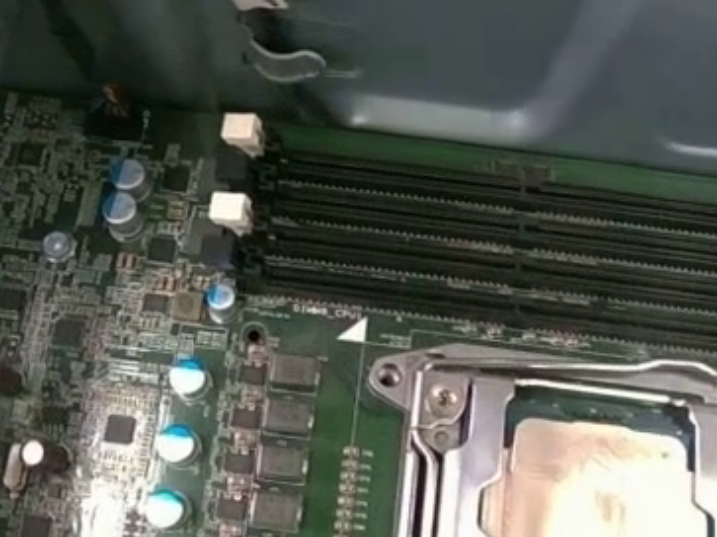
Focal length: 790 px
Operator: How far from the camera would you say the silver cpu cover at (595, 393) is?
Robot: 17.8 centimeters.
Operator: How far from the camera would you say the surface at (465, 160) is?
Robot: 20.0 centimeters.
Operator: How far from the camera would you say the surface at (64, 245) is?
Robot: 18.4 centimeters.
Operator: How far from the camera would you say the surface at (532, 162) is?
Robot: 20.1 centimeters.
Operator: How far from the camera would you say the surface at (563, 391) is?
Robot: 17.8 centimeters.
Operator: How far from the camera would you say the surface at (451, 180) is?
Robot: 19.6 centimeters.
